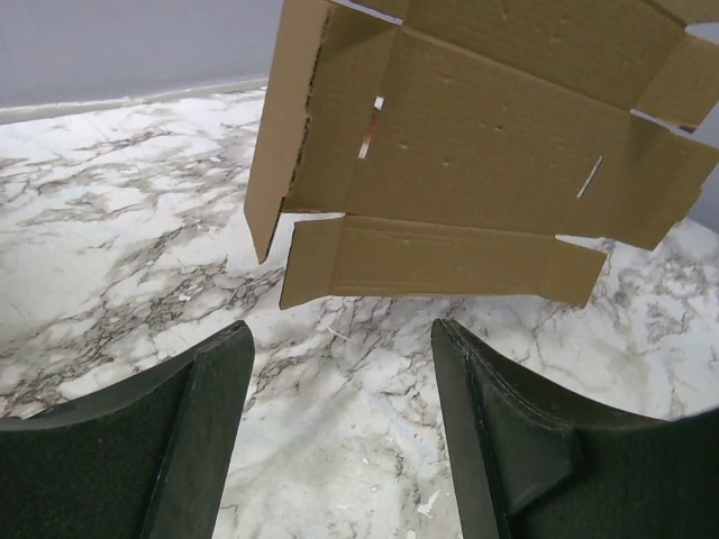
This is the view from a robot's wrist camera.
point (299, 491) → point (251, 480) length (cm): 2.8
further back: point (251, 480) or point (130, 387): point (251, 480)
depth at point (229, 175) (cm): 46.1
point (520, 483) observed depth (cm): 7.1
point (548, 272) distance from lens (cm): 31.4
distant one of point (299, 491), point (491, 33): point (299, 491)
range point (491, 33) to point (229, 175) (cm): 33.3
